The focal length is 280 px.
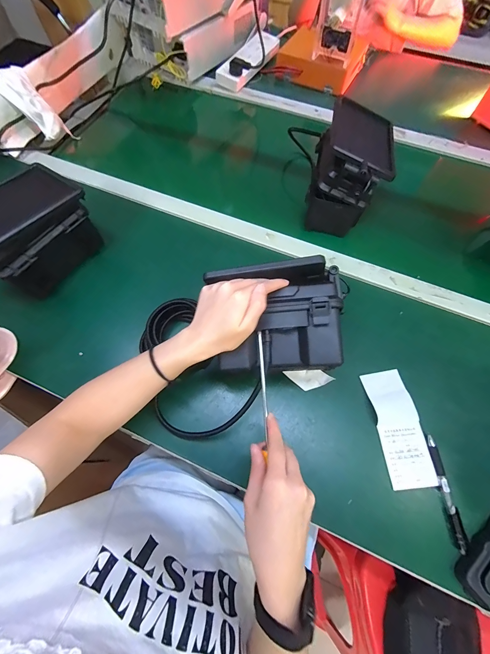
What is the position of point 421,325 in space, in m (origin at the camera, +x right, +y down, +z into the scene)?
(0.304, -0.003, 0.482)

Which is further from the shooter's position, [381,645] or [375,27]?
[375,27]

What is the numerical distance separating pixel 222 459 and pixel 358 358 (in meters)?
0.27

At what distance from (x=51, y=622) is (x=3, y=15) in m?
2.39

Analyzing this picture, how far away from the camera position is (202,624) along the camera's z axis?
0.845 ft

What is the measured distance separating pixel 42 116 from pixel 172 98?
0.36 meters

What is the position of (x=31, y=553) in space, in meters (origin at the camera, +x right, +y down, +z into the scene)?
(-0.182, 0.193, 0.240)

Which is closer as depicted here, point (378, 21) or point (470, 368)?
point (470, 368)

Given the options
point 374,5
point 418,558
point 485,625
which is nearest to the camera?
point 418,558

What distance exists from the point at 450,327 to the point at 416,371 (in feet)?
0.33

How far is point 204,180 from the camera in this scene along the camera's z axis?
0.94 m

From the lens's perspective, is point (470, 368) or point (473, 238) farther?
point (473, 238)

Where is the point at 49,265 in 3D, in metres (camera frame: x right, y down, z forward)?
(-0.337, -0.105, 0.485)

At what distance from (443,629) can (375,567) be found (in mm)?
121

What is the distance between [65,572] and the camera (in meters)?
0.24

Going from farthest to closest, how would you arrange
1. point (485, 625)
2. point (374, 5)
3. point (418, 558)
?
point (374, 5), point (485, 625), point (418, 558)

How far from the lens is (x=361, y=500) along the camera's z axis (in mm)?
386

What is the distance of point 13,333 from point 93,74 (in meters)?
0.73

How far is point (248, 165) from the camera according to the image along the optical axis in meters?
0.90

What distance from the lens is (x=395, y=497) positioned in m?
0.38

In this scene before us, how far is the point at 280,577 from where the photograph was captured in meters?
0.26

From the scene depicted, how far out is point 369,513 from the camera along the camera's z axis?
382mm

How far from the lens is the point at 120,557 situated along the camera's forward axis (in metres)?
0.27
